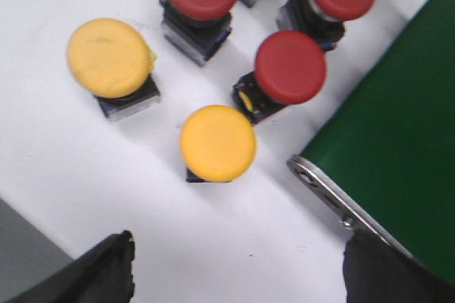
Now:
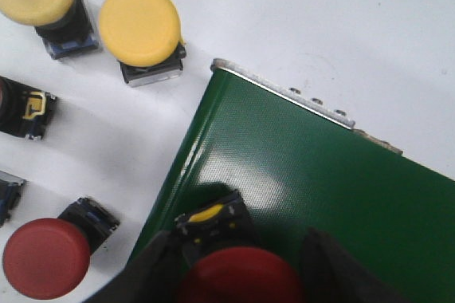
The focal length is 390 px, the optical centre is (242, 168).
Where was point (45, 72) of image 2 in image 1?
out of view
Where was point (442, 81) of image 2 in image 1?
out of view
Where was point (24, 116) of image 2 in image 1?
out of view
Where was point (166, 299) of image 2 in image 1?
on the gripper
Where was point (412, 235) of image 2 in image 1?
out of view
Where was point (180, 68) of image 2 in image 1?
out of view
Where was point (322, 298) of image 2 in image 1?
on the gripper
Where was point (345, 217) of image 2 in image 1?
out of view
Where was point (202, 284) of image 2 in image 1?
out of view
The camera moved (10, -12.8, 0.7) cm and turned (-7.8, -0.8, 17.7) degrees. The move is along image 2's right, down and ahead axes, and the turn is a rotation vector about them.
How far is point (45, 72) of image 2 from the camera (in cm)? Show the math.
Same point in image 1: out of view, so can't triangulate
Depth by eye: about 25.2 cm
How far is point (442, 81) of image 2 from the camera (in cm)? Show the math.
Same point in image 1: out of view, so can't triangulate
Depth by eye: about 29.3 cm
